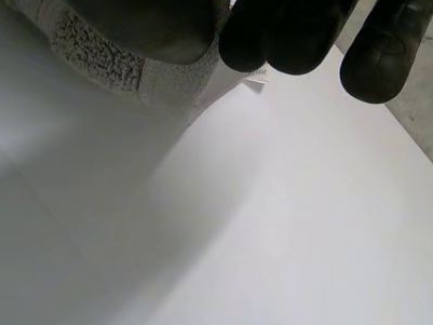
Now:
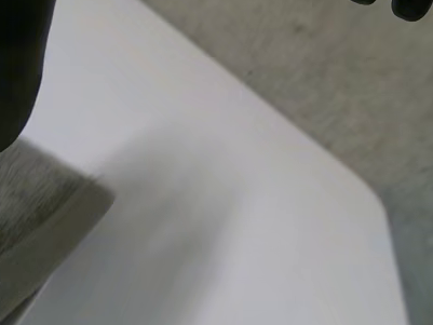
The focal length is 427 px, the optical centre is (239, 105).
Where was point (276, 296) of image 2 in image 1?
[380, 252]
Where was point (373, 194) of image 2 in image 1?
out of view
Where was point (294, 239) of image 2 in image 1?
[394, 216]
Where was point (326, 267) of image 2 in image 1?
[417, 246]
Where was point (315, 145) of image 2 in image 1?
[417, 146]
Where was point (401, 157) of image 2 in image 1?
out of view
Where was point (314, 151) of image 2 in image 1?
[415, 152]
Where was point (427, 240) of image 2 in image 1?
out of view
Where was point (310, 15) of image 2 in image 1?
out of view
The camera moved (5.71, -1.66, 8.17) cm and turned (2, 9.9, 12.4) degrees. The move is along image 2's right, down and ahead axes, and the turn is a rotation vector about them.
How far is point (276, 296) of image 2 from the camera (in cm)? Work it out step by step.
Match in image 1: (380, 252)
Lens distortion: small
Without the rotation = (380, 252) rotated by (-2, -9.9, -12.4) degrees = (332, 237)
Disparity in y = 237 − 296 = -59 px
Pixels from centre = 237 − 105 = 132 px
Depth = (focal length × move down − pixels from centre × move ahead) / disparity = (427 × (-1.66) − 132 × 8.17) / (-59) = (-708.82 − 1078.44) / (-59) = -1787.26 / (-59) = 30.3 cm
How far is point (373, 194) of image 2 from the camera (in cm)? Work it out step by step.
Match in image 1: out of view, so can't triangulate
Depth ≈ 58.3 cm
